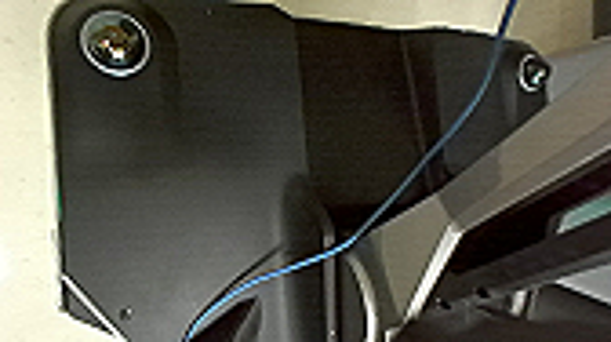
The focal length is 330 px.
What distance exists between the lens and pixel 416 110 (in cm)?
45.6

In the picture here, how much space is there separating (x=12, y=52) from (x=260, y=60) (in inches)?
16.44

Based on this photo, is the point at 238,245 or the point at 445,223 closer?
the point at 445,223

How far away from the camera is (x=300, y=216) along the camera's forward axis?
1.098 ft

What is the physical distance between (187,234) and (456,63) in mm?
404

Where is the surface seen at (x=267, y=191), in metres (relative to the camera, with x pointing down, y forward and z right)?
(0.020, 0.331, -0.038)

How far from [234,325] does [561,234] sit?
0.162 m

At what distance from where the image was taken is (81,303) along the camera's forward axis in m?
0.278

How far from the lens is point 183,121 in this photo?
12.23 inches

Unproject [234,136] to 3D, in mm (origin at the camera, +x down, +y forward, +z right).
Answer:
(-34, 325, -70)

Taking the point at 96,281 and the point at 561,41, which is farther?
the point at 561,41

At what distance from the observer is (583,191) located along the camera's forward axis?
0.548 feet

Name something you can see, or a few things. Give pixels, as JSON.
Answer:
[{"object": "thin blue cable", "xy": [423, 165]}]

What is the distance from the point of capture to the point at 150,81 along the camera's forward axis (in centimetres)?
30.1

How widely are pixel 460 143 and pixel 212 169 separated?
1.061 ft

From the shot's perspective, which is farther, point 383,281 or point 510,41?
point 510,41

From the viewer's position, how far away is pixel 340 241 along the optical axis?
12.16 inches

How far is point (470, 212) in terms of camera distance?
0.652 feet
